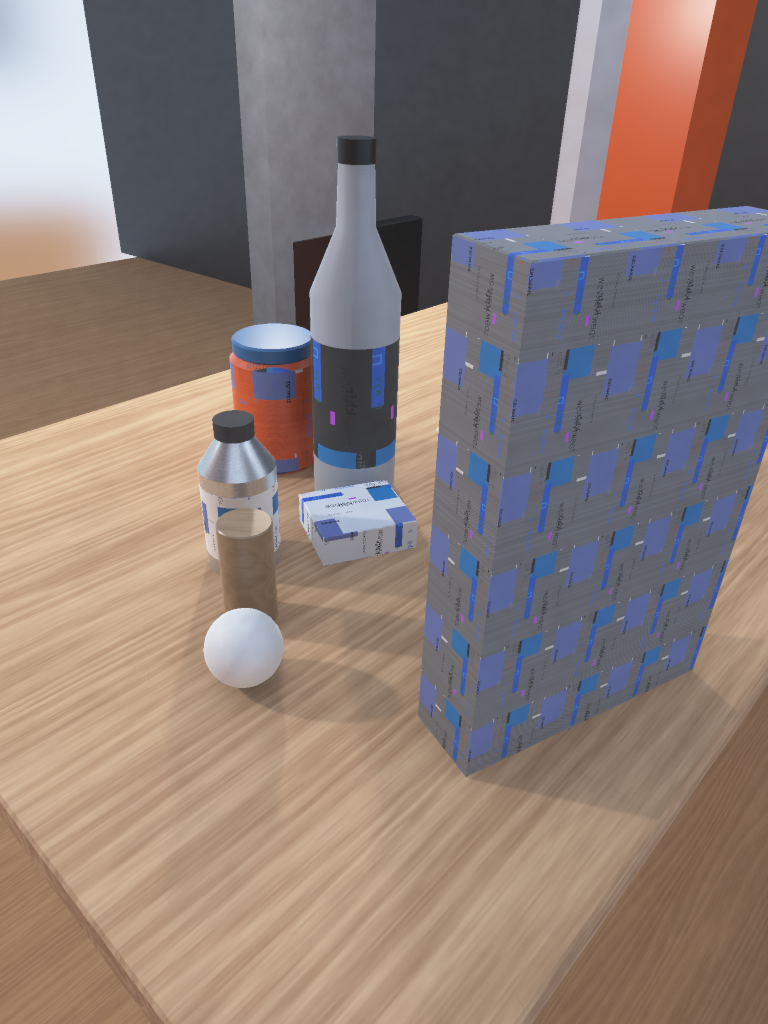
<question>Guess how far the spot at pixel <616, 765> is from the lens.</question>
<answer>445 millimeters</answer>
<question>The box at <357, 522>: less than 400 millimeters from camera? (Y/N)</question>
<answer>N</answer>
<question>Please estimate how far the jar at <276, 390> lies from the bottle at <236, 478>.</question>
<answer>162 millimeters</answer>
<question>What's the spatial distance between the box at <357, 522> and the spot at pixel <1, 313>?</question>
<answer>4124 millimeters</answer>
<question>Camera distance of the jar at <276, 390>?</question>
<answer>682 millimeters</answer>
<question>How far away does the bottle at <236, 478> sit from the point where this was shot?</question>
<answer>545 millimeters</answer>
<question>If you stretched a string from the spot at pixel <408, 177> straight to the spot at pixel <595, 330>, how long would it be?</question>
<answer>3598 millimeters</answer>
